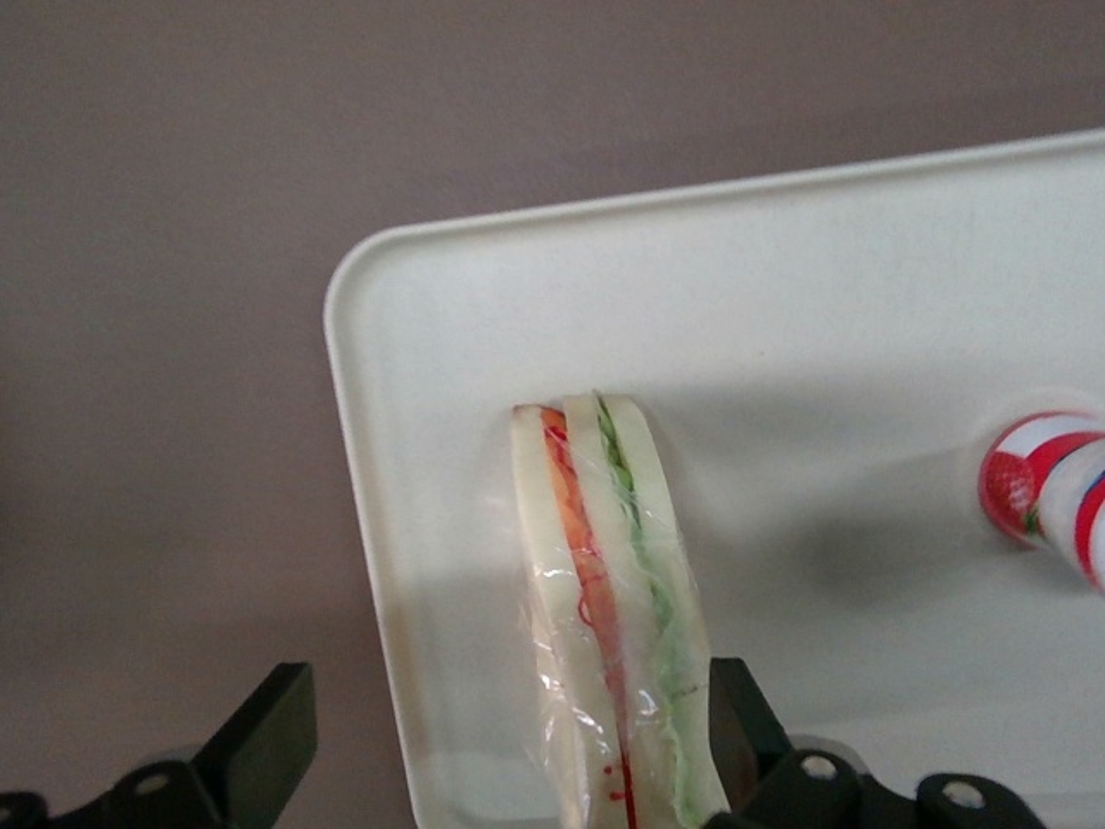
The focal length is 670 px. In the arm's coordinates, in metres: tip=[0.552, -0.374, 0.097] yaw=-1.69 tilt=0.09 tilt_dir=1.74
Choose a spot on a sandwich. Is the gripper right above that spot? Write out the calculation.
Sandwich: pixel (612, 605)
Going straight down, the gripper lands at: (526, 578)
Offset right in the picture: about 0.025 m
Offset up in the picture: about -0.004 m
Picture right, in the arm's axes = (cos(yaw), sin(yaw)) = (cos(-1.69), sin(-1.69)) = (-0.119, -0.993)
Picture up, in the arm's axes = (-sin(yaw), cos(yaw)) = (0.993, -0.119)
Move = offset right * picture right + offset up * picture up = 0.025 * (-0.119, -0.993) + (-0.004) * (0.993, -0.119) = (-0.007, -0.024) m
Target = tip + move = (0.552, -0.374) + (-0.007, -0.024) = (0.545, -0.398) m
Length of the move = sqrt((-0.007)^2 + (-0.024)^2) = 0.025 m
Lined up (within 0.02 m)? 0.025 >= 0.02, so no
